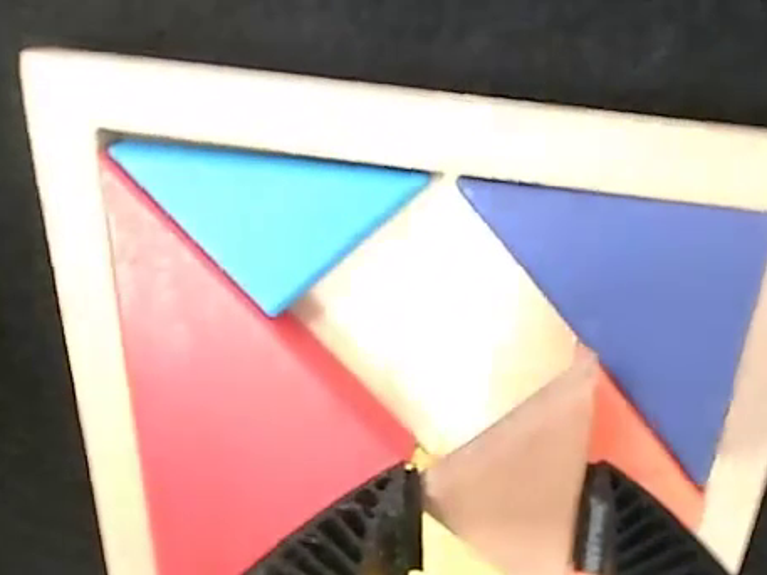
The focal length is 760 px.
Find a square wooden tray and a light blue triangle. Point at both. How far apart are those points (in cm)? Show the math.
Square wooden tray: pixel (457, 119), depth ≈ 11.2 cm
Light blue triangle: pixel (266, 210), depth ≈ 11.8 cm
Gap in the image plane ≈ 3.2 cm
Depth gap = 11.8 − 11.2 = 0.6 cm
Distance = √(gap in the image plane² + depth gap²) = √(3.2² + 0.6²) = 3.3 cm
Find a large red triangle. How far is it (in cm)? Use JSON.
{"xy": [230, 433], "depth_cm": 13.4}
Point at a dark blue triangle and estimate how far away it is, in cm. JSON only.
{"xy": [650, 292], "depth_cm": 12.0}
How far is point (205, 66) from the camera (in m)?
0.111
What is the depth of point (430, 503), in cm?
12.1
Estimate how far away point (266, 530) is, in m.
0.143
